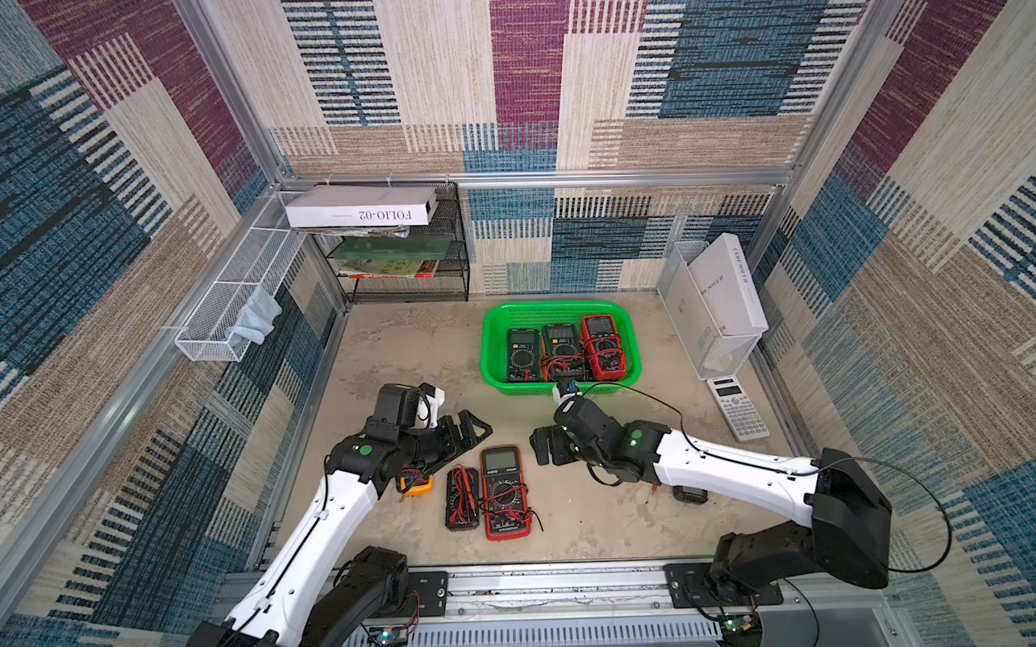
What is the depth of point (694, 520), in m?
0.83
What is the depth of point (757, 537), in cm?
60.8
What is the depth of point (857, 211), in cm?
80.3
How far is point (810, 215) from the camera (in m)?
0.94
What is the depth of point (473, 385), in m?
1.04
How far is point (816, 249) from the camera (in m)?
0.92
